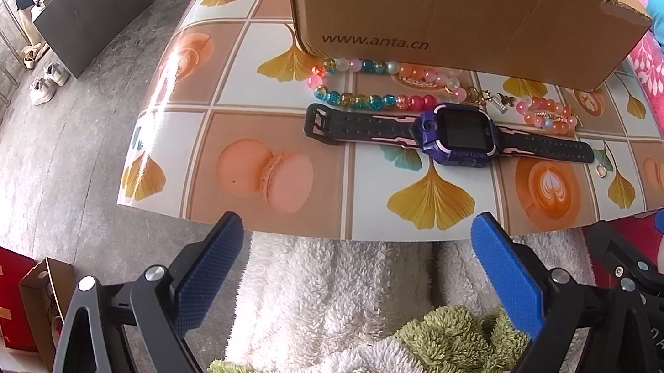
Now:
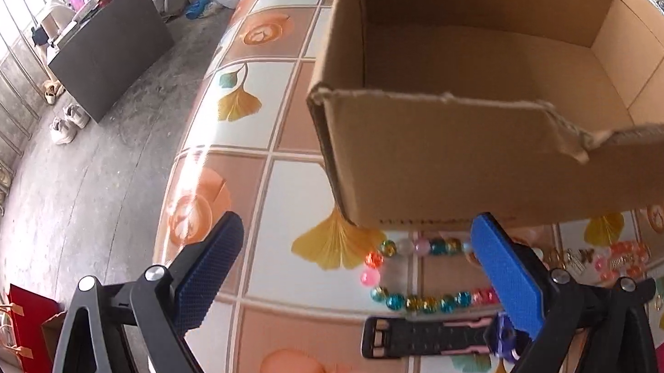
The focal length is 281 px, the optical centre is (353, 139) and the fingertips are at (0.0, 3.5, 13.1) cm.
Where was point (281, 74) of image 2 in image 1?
out of view
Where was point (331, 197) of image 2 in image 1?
[290, 41]
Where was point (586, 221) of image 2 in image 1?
[505, 77]
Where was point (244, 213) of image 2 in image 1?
[223, 54]
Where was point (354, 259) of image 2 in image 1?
[304, 75]
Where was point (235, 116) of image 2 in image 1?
[223, 2]
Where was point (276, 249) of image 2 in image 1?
[245, 71]
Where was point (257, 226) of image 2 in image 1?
[232, 61]
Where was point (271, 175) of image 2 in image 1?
[247, 31]
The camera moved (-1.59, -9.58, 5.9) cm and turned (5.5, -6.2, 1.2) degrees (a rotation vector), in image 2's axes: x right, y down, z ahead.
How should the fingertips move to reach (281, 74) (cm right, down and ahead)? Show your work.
Same point in image 1: out of view, so can't triangulate
Depth ≈ 23.5 cm
Right of the camera ≈ -6.3 cm
Down from the camera ≈ -5.7 cm
Offset = (right, down, depth) - fingertips = (-6.3, -5.7, 23.5) - (0.0, 3.5, 13.1) = (-6.3, -9.2, 10.4) cm
Between the fingers? no
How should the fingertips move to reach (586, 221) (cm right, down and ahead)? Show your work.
Same point in image 1: (505, 77)
Lens distortion: too large to triangulate
Depth ≈ 14.4 cm
Right of the camera ≈ 16.8 cm
Down from the camera ≈ 5.9 cm
Offset = (right, down, depth) - fingertips = (16.8, 5.9, 14.4) - (0.0, 3.5, 13.1) = (16.8, 2.4, 1.3) cm
Between the fingers? no
